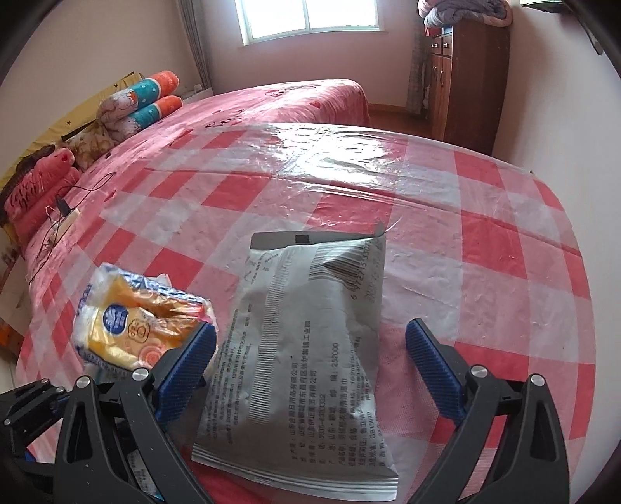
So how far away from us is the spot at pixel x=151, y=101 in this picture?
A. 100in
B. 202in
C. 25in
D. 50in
D. 50in

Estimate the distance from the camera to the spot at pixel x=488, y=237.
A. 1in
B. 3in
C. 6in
C. 6in

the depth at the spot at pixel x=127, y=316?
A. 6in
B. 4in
B. 4in

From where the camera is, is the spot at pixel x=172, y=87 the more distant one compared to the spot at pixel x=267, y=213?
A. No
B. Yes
B. Yes

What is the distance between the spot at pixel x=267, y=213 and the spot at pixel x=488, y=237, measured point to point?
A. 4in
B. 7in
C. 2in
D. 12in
B. 7in

